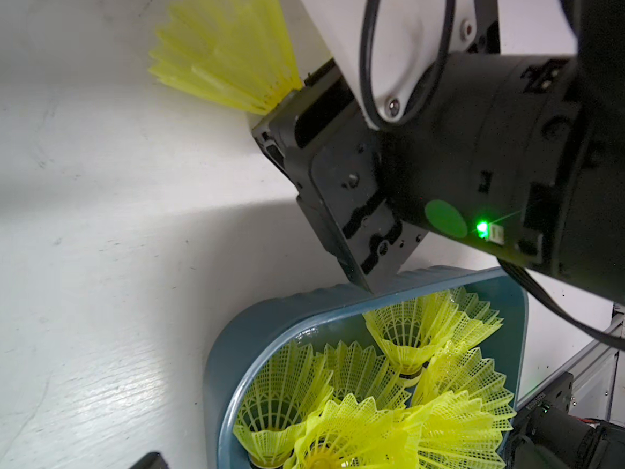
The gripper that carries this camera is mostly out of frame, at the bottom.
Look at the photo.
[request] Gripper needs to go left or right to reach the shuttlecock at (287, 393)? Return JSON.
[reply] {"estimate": "left"}
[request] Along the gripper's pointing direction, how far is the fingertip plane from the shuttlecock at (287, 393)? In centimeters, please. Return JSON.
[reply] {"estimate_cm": 10.3}
